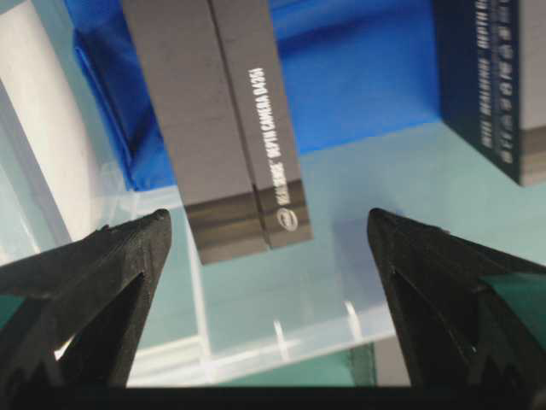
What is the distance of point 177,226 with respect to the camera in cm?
30.1

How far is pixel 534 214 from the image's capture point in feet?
0.85

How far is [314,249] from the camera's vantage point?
27.0 cm

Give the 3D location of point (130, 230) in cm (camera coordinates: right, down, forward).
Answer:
(-3.5, 0.8, 14.2)

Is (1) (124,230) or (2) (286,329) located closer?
(1) (124,230)

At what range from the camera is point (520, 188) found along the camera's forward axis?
0.912 ft

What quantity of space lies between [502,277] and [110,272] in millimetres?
85

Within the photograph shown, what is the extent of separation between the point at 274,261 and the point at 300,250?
0.02m

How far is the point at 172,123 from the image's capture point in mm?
216

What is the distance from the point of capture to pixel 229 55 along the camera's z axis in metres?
0.21

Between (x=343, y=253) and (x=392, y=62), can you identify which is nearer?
(x=343, y=253)

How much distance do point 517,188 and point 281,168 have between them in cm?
13.2

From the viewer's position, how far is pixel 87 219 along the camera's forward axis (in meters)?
0.23

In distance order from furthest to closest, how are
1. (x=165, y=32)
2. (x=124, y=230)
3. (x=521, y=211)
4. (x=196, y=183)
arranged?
(x=521, y=211)
(x=196, y=183)
(x=165, y=32)
(x=124, y=230)

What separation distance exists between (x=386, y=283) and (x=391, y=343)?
7.36 inches

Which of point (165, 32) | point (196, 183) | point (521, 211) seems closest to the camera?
point (165, 32)

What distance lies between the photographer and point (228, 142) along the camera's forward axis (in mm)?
223

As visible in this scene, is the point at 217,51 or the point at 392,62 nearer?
the point at 217,51

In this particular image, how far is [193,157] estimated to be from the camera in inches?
8.81

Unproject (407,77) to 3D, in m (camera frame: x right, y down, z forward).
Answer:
(0.083, -0.072, 0.314)

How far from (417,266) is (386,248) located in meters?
0.02

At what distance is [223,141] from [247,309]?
2.87 inches

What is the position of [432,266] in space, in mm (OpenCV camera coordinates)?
(38, 15, 123)
